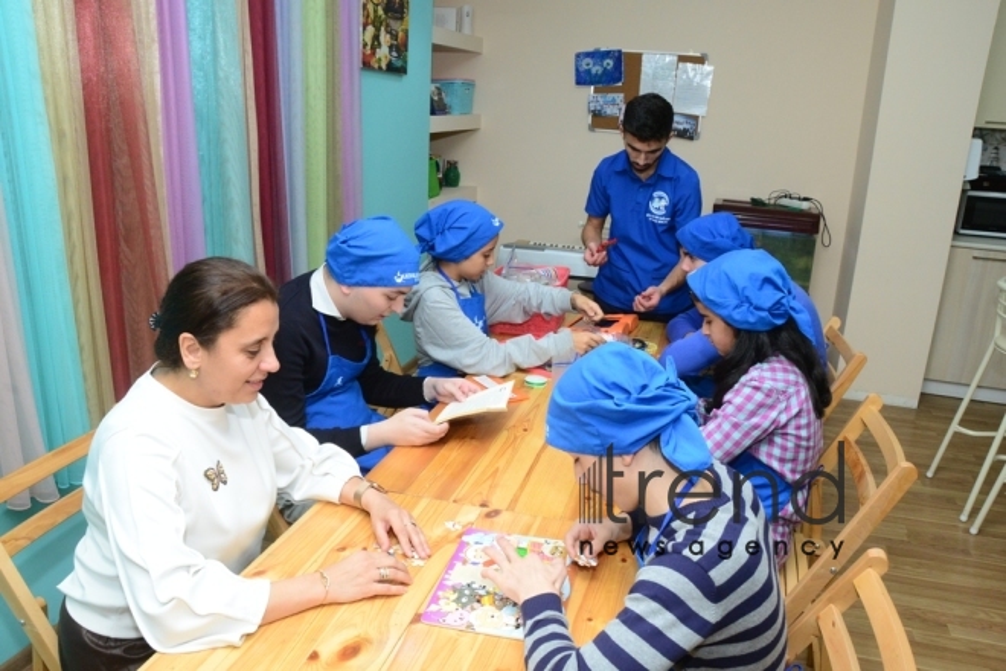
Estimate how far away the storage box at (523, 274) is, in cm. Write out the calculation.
Opposite edges: (489, 326), (562, 325)
Actual size ≈ 25.7 cm
Size in the image = √((562 − 489)² + (326 − 325)²) = 73 px
Focal length ≈ 800 px
Depth = focal length × actual size ÷ size in the image = 800 × 25.7 ÷ 73 = 281.6 cm
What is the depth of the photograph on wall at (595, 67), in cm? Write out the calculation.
Opposite edges: (574, 67), (623, 67)
Actual size ≈ 30.1 cm
Size in the image = 623 − 574 = 49 px
Depth = focal length × actual size ÷ size in the image = 800 × 30.1 ÷ 49 = 491.4 cm
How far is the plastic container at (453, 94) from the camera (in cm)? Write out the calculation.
Opposite edges: (431, 95), (474, 95)
Actual size ≈ 26.7 cm
Size in the image = 474 − 431 = 43 px
Depth = focal length × actual size ÷ size in the image = 800 × 26.7 ÷ 43 = 496.7 cm
